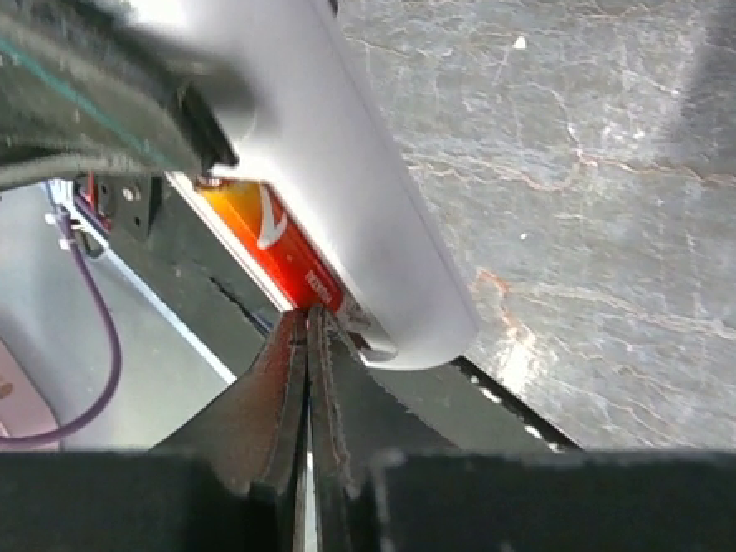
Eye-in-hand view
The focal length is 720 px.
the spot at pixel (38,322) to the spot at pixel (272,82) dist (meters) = 0.619
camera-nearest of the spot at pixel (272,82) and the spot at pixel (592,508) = spot at pixel (592,508)
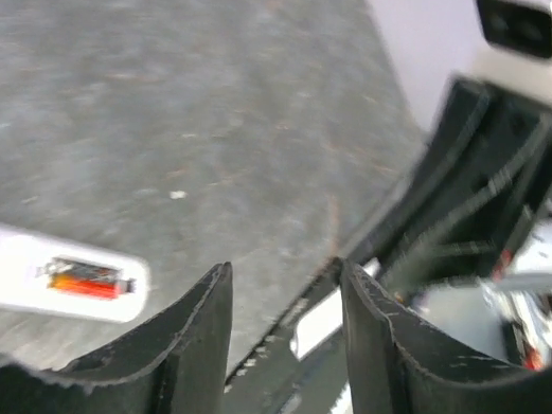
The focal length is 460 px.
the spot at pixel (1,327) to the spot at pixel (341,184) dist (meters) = 0.380
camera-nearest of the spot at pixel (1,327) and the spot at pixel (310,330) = spot at pixel (310,330)
